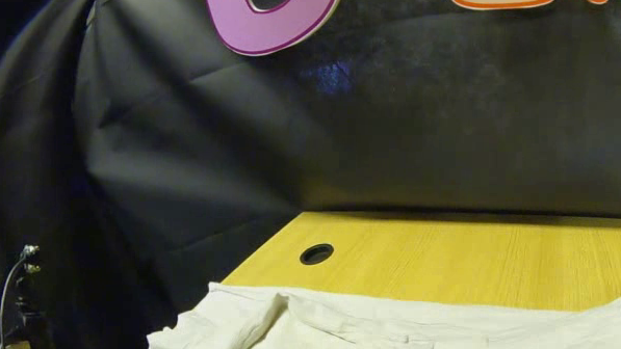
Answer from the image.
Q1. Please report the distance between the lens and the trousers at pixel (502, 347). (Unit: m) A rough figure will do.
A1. 0.19m from the camera.

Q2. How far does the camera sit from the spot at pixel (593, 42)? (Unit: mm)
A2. Approximately 252mm.

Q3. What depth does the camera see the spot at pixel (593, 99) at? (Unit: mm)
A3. That's 278mm.

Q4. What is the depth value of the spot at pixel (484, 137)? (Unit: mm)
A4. Depth: 381mm.

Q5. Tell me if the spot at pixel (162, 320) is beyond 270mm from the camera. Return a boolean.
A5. True

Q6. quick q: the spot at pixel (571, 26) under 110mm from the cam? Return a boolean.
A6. False

